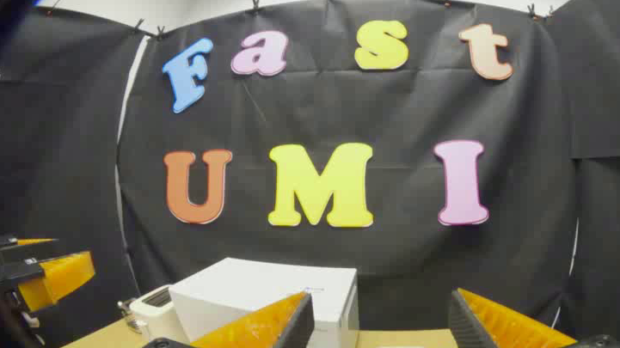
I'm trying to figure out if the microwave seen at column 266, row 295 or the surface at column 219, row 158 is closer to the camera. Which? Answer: The microwave seen at column 266, row 295
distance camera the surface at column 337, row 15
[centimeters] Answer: 96.2cm
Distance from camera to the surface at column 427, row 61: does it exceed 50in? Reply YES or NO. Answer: NO
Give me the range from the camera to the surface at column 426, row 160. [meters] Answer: 0.839m
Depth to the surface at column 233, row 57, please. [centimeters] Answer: 101.4cm
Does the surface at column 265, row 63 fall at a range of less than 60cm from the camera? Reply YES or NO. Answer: NO
